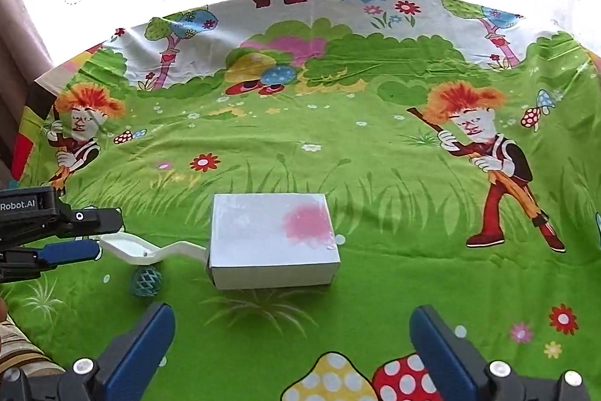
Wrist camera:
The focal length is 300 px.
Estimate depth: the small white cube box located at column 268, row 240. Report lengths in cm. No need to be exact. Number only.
20
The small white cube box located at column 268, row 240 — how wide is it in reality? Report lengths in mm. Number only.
86
